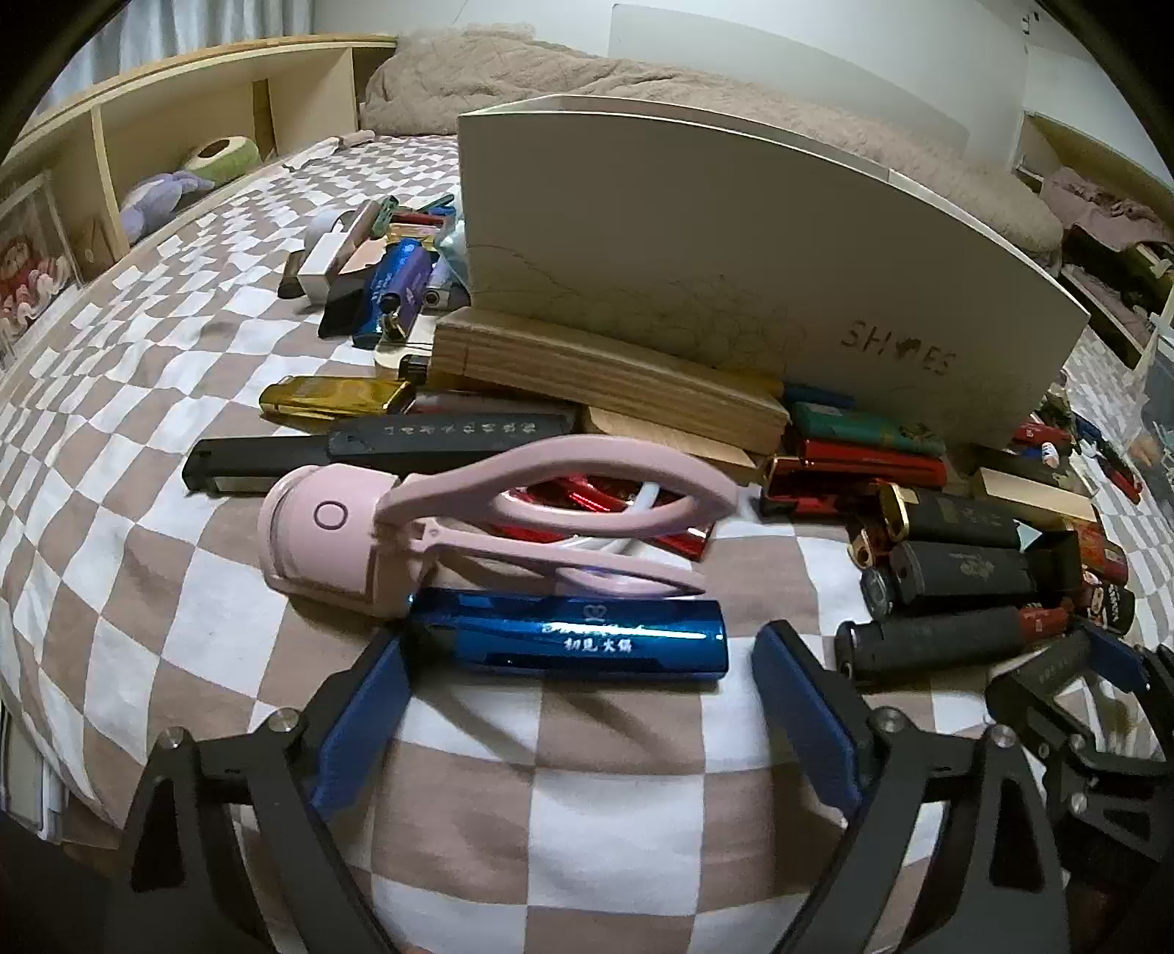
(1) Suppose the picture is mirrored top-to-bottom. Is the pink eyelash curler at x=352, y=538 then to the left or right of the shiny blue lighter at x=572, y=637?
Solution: left
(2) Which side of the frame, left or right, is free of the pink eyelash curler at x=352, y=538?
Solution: right
